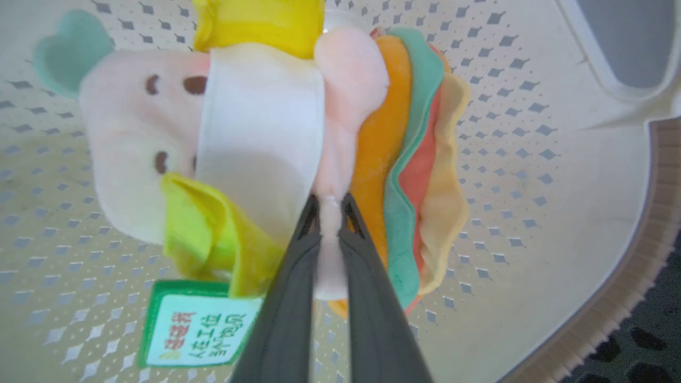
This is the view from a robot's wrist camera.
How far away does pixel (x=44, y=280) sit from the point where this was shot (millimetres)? 132
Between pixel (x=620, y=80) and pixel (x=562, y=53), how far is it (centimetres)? 2.4
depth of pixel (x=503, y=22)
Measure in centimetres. 11.8
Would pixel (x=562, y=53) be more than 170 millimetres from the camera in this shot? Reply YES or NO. NO
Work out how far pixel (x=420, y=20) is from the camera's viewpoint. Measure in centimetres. 15.7
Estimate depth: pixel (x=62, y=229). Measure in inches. 6.0
